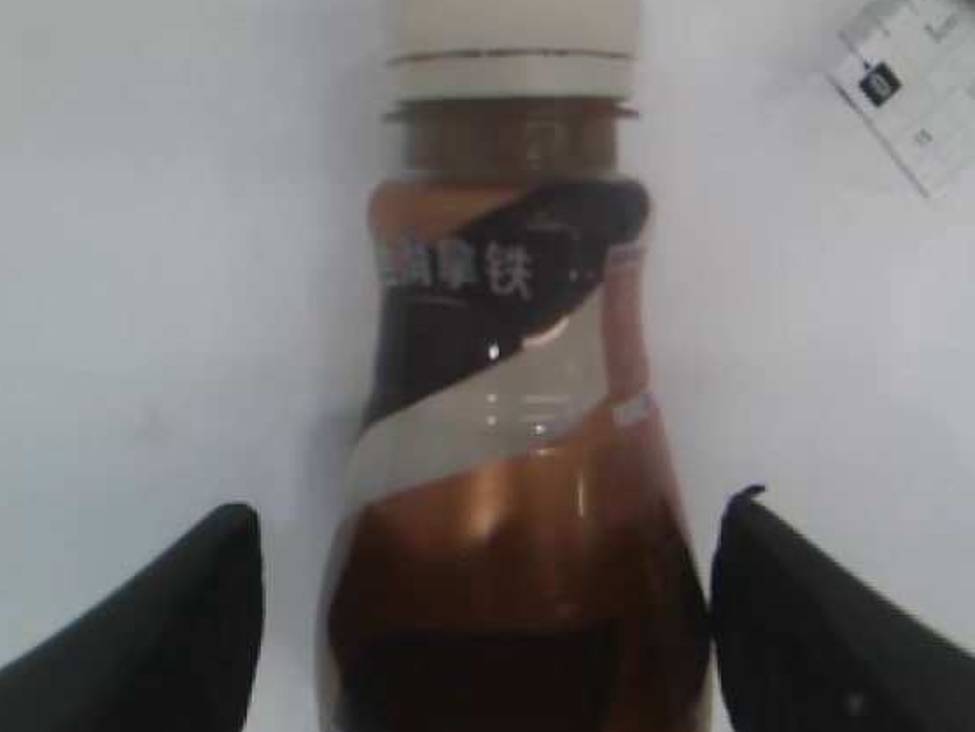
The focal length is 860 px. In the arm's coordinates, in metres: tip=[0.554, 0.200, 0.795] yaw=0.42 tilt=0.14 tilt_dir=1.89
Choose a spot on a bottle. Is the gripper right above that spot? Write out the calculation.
Bottle: at (515, 619)
Spot straight below the gripper: (488, 563)
Offset right in the picture ≈ 0.003 m
Offset up in the picture ≈ 0.003 m
Picture right, in the arm's axes = (cos(yaw), sin(yaw)) = (cos(0.42), sin(0.42)) = (0.913, 0.408)
Picture up, in the arm's axes = (-sin(yaw), cos(yaw)) = (-0.408, 0.913)
Move = offset right × picture right + offset up × picture up = 0.003 × (0.913, 0.408) + 0.003 × (-0.408, 0.913) = (0.002, 0.004) m
Goal = tip + move = (0.554, 0.200) + (0.002, 0.004) = (0.556, 0.204) m
Length of the move = √(0.002² + 0.004²) = 0.004 m
Lined up (within 0.02 m)? 0.004 < 0.02, so yes
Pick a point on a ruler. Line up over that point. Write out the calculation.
Ruler: at (935, 55)
Spot straight below the gripper: (488, 563)
Offset right in the picture ≈ 0.071 m
Offset up in the picture ≈ 0.070 m
Picture right, in the arm's axes = (cos(yaw), sin(yaw)) = (cos(0.42), sin(0.42)) = (0.913, 0.408)
Picture up, in the arm's axes = (-sin(yaw), cos(yaw)) = (-0.408, 0.913)
Move = offset right × picture right + offset up × picture up = 0.071 × (0.913, 0.408) + 0.070 × (-0.408, 0.913) = (0.036, 0.093) m
Goal = tip + move = (0.554, 0.200) + (0.036, 0.093) = (0.590, 0.293) m
Length of the move = √(0.036² + 0.093²) = 0.100 m
Lined up already (within 0.02 m)? 0.100 ≥ 0.02, so no
